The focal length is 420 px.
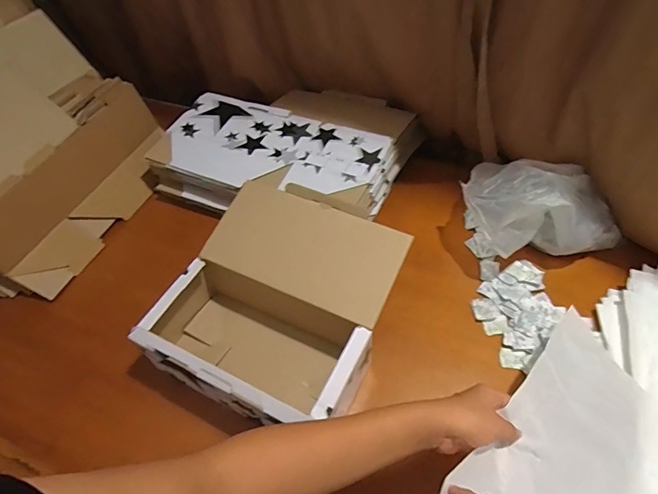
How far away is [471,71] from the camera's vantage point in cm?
65.6

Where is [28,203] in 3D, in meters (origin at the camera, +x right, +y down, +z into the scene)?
(-0.564, -0.081, 0.797)

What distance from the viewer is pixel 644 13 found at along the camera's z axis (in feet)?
1.611

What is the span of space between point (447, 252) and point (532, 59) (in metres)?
0.323

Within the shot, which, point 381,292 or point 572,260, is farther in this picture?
point 572,260

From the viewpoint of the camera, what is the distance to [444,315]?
66.2 cm

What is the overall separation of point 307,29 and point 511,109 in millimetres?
426

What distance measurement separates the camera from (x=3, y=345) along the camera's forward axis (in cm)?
70.5

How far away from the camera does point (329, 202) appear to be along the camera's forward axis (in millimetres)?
639

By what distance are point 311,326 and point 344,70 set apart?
55.4cm

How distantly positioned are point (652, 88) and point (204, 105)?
2.501 ft

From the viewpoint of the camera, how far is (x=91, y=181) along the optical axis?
86.7 cm

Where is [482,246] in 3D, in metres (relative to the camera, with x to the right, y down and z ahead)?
(0.264, 0.000, 0.730)

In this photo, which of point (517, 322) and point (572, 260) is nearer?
point (517, 322)

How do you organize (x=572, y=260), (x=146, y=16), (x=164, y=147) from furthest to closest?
(x=146, y=16) > (x=164, y=147) > (x=572, y=260)

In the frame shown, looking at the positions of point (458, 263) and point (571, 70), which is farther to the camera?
point (458, 263)

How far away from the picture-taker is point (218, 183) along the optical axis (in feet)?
2.514

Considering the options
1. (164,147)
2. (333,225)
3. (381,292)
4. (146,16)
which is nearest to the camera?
(381,292)

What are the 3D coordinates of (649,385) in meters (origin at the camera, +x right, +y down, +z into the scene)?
(0.418, 0.180, 0.554)

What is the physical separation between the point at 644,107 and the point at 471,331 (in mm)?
373

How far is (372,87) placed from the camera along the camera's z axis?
905 millimetres

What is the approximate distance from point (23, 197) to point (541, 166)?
90.8cm

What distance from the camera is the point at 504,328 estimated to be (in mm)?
632
